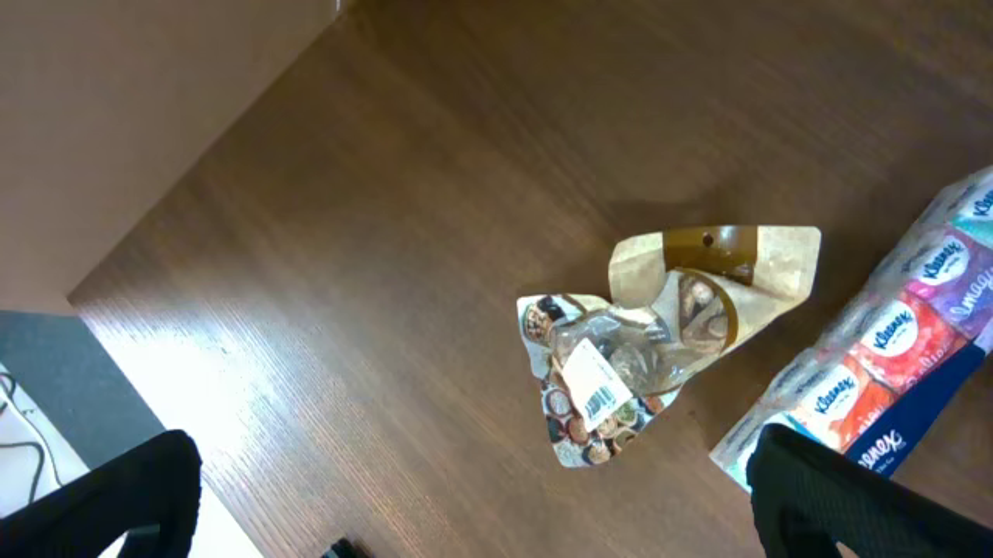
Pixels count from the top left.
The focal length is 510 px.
| range the red packet near (908, 341) to the snack bag near (708, 279) | 122 millimeters. |
| the snack bag near (708, 279) longest visible dimension | 205 millimeters. |
| width of the red packet near (908, 341) in scene | 54 millimeters. |
| width (the snack bag near (708, 279)) | 106 millimeters. |
